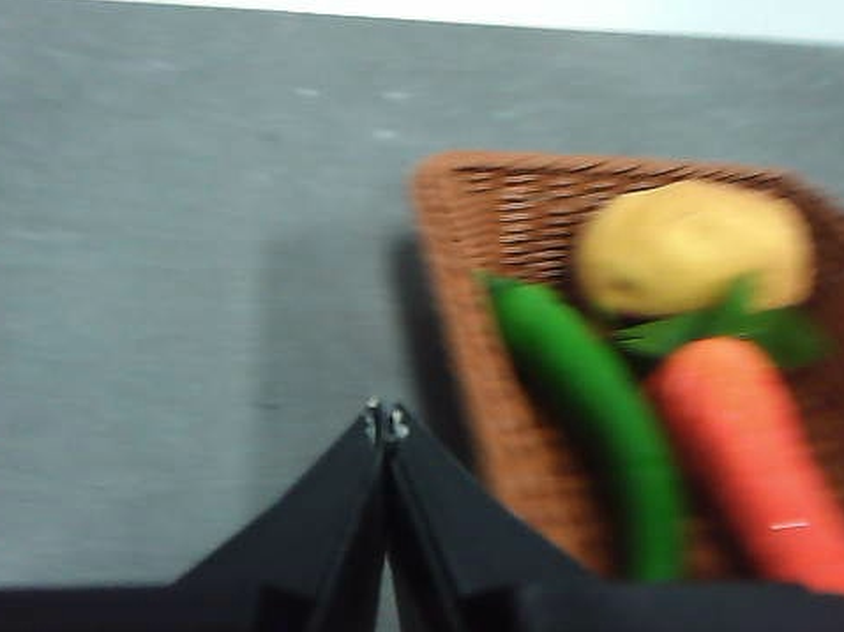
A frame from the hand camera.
What's the distance from the claw tips to the carrot seen at (761, 463)?
approximately 170 millimeters
With 80 millimeters more along my pointing direction, would I still be short of the potato seen at (691, 248)? (Y/N)
Y
tool tip to the green pod seen at (602, 410), distance please
approximately 153 millimeters
How far do the fingertips need to slide left or right to match up with the potato seen at (691, 248)?
right 121 millimeters
